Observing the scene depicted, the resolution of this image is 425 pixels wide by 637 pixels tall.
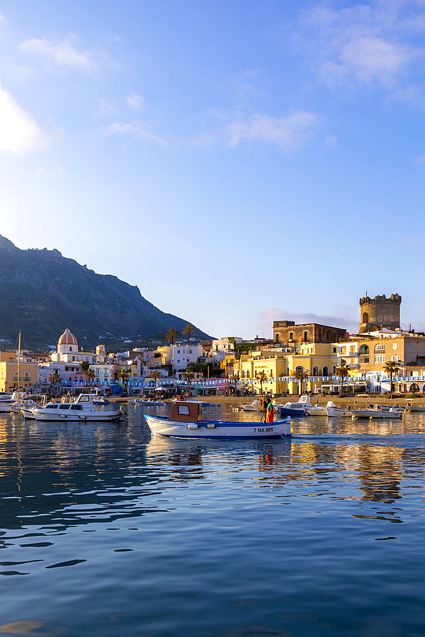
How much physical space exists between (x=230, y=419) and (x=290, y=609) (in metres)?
52.7

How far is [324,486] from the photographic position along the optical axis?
20.3 meters

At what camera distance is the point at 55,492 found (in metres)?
19.4

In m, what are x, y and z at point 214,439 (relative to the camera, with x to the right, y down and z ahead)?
(0.14, 8.83, 39.41)

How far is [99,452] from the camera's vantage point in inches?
1293

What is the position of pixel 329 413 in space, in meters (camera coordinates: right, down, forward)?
(15.19, 12.33, 70.19)

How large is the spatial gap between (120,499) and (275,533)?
6.50m

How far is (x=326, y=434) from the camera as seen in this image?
1743 inches

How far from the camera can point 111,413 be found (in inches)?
2419

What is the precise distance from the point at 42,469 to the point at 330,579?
18310 mm

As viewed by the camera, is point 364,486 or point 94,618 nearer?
point 94,618

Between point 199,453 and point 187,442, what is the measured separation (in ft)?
22.4

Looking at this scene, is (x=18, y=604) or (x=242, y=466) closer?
(x=18, y=604)

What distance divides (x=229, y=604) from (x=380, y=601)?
102 inches

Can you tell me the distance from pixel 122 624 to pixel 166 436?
32952mm

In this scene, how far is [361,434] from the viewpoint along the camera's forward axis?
43438 mm

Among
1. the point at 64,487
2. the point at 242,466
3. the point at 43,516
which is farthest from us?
the point at 242,466

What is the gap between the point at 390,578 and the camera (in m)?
10.3

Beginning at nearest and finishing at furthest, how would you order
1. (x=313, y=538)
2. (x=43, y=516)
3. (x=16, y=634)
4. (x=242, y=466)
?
(x=16, y=634)
(x=313, y=538)
(x=43, y=516)
(x=242, y=466)

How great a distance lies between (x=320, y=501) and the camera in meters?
17.5

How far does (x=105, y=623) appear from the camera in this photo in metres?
8.22

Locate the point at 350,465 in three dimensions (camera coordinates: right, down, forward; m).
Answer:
(6.74, 7.19, 26.38)

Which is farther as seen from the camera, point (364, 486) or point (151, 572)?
point (364, 486)
